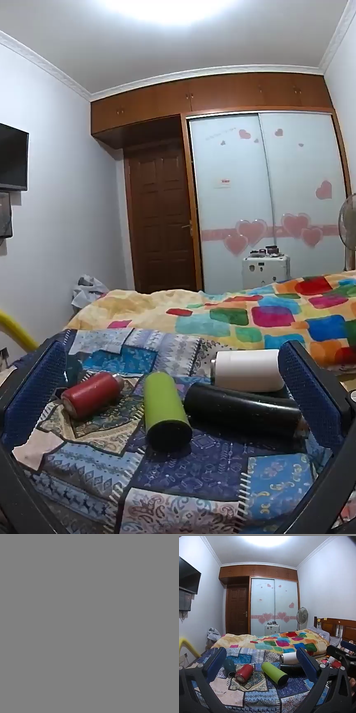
The 3D distance between the black cup at [291, 667] and the dark teal cup at [230, 667] comes to 31.9 cm.
When the colourful checked blanket at [281, 642] and the lime green cup at [274, 672] are compared by distance to the camera, the closer is the lime green cup.
The z-distance from the camera to the black cup at [291, 667] is 38.2 cm.
The camera sees pixel [230, 584] at a depth of 265.3 cm.
